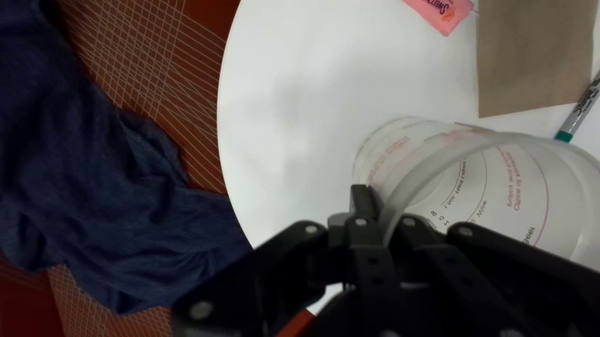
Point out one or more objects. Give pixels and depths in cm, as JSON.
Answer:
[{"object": "navy cloth", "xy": [116, 201], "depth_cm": 65.3}, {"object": "red sofa", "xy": [141, 69], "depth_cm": 63.0}]

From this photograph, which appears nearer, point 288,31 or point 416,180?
point 416,180

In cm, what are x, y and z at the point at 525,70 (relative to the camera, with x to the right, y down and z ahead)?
(21.8, -9.7, 33.7)

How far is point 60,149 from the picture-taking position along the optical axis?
0.615m

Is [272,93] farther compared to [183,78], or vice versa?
[183,78]

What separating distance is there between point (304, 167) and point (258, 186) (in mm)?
59

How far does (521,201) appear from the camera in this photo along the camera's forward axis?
0.187 m

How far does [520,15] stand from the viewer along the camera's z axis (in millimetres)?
322

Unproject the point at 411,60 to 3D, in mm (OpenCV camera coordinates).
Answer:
(109, -109, 345)

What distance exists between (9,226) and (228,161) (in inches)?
21.04

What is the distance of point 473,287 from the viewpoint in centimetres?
8.7

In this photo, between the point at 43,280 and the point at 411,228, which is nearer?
the point at 411,228

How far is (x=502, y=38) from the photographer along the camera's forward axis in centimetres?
33.0

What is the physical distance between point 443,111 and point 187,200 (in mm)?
513

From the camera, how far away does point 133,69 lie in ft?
2.067

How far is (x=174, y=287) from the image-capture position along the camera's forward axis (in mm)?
719

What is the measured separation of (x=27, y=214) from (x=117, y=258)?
177mm

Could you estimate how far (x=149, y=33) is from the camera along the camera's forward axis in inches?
24.02
